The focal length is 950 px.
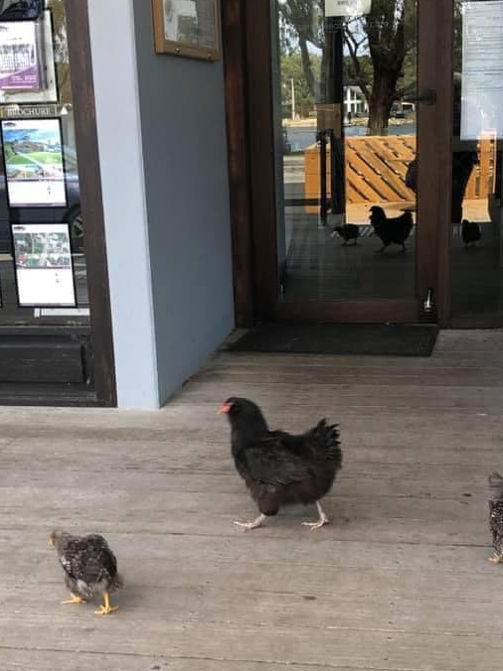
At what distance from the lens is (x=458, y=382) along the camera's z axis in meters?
4.92

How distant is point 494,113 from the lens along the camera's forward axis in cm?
582

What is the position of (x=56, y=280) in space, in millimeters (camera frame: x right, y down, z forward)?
(-987, -278, 4850)

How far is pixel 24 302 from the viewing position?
4935 mm

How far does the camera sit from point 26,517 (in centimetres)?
356

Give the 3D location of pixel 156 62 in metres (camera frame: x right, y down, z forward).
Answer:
(-0.46, -1.34, 4.72)

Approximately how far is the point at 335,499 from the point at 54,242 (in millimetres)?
2103

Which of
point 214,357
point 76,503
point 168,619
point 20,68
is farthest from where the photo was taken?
point 214,357

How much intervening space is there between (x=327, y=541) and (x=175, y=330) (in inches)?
79.8

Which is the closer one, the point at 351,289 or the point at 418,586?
the point at 418,586

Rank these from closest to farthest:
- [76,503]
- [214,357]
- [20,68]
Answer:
[76,503] → [20,68] → [214,357]

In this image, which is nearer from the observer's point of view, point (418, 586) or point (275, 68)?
point (418, 586)

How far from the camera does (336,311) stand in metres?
6.32

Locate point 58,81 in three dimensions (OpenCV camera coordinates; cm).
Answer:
(-92, -121, 460)

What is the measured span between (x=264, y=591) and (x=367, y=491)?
2.70ft

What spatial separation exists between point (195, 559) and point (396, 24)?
13.1 ft

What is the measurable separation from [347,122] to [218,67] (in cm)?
91

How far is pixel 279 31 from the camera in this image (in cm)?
615

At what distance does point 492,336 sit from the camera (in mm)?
5798

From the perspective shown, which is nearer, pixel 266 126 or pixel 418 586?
pixel 418 586

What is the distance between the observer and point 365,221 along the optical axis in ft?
20.6

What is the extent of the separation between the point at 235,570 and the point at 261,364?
244 centimetres

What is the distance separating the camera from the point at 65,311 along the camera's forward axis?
4.86 m
